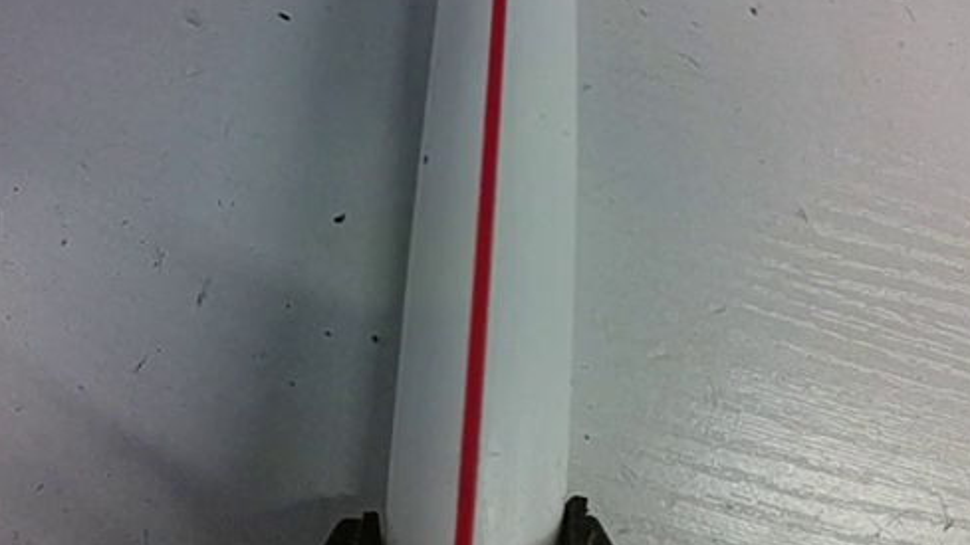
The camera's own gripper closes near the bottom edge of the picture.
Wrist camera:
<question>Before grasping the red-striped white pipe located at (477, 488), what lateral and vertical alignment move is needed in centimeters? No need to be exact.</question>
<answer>right: 0 cm, then up: 1 cm</answer>
